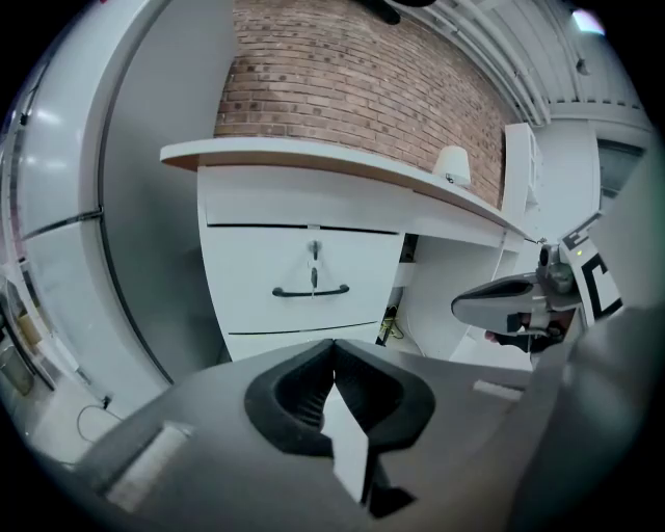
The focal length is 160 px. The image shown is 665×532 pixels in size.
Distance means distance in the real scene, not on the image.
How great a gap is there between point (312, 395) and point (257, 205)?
0.21m

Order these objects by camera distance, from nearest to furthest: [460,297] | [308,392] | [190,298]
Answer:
[308,392], [460,297], [190,298]

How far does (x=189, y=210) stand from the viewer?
398 mm

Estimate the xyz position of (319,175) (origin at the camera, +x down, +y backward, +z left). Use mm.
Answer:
(-120, -193, 17)

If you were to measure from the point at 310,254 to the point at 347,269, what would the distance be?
6.3 centimetres

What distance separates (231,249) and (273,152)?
0.13m

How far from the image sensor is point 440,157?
0.64 meters

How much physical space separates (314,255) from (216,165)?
176 millimetres

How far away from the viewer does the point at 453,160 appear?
584 mm

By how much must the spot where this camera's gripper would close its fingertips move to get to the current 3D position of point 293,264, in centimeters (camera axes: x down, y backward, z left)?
(-5.3, -10.2, 6.1)

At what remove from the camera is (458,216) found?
0.30 metres

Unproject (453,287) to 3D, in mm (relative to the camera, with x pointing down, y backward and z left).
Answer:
(102, -589, -538)

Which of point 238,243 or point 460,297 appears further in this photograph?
point 238,243

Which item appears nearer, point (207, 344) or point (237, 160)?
point (237, 160)

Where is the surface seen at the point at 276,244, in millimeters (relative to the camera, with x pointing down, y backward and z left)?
(-26, -198, 72)

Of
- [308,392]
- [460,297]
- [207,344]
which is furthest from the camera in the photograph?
[207,344]

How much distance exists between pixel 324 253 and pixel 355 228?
62 mm

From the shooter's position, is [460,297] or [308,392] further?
[460,297]

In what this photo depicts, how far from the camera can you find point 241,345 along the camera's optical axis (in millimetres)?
239

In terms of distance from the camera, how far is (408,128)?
0.67 m

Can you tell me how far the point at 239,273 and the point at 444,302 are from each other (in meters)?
0.80

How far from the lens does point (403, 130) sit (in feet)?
2.20

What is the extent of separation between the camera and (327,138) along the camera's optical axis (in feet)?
2.02

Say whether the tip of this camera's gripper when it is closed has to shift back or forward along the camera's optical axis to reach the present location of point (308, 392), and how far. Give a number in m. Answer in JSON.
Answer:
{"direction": "back", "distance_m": 0.040}

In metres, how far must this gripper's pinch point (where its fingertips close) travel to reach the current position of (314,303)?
0.14

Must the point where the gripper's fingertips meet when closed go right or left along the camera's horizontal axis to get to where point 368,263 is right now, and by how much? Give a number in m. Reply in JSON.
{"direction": "right", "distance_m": 0.050}

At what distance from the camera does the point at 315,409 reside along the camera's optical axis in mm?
73
